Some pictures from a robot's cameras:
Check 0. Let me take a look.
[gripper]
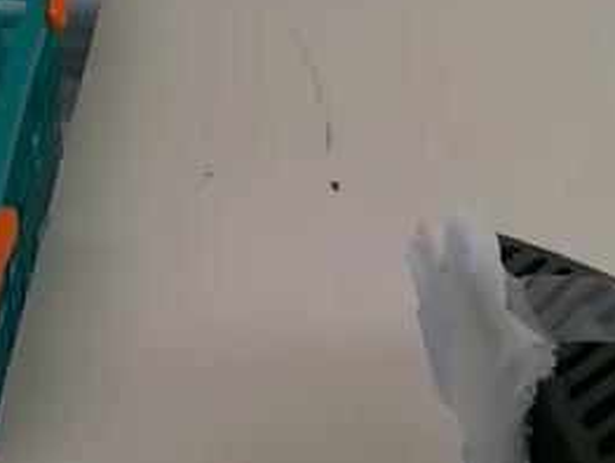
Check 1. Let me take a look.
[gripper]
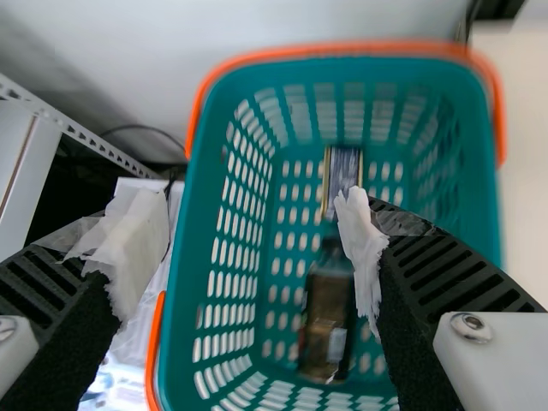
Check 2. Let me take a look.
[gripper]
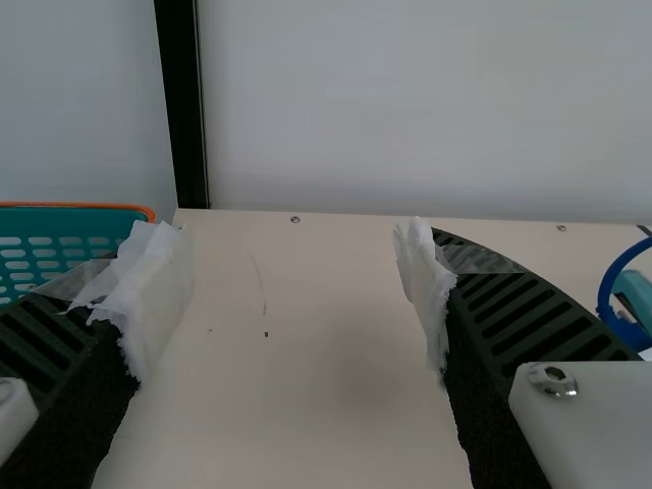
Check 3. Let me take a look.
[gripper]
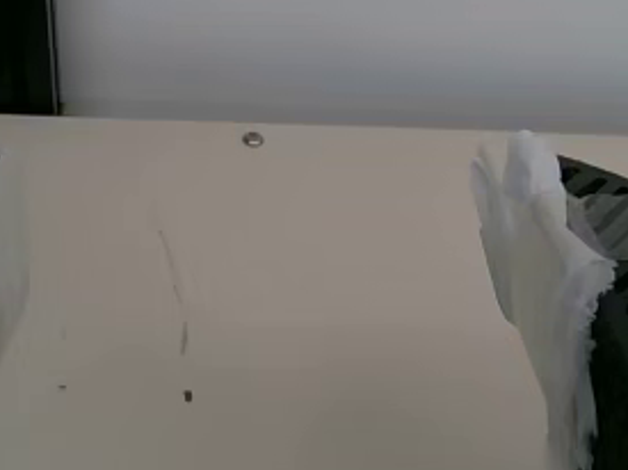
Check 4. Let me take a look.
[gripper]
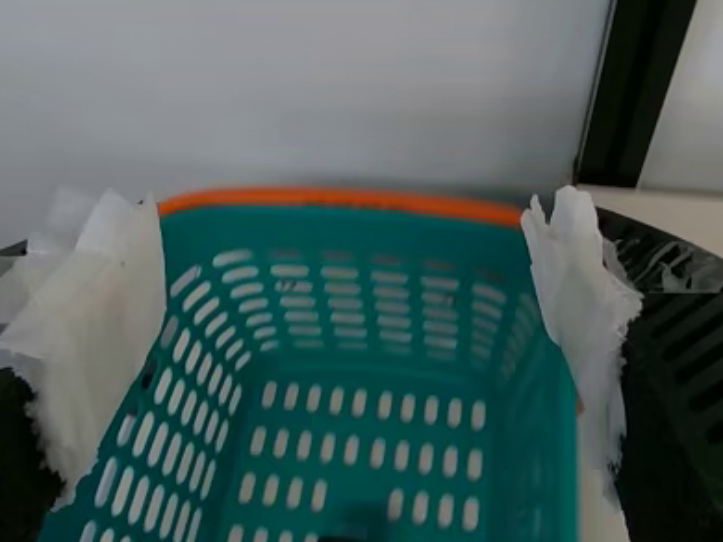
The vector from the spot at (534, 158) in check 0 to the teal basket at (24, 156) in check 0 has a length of 0.240m.
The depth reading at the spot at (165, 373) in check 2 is 0.382m.
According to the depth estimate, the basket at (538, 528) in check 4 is 0.354m from the camera.
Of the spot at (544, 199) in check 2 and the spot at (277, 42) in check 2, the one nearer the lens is the spot at (277, 42) in check 2.
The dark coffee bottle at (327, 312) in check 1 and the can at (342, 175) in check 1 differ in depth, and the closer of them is the dark coffee bottle.
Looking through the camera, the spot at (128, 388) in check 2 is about 0.096m away.
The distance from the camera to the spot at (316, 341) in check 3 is 0.470m.
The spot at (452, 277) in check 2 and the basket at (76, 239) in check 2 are 0.531m apart.
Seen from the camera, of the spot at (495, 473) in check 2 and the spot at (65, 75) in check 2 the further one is the spot at (65, 75) in check 2.
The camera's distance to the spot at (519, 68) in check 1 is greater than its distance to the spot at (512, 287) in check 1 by 0.277m.
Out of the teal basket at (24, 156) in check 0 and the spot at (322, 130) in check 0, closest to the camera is the teal basket at (24, 156) in check 0.
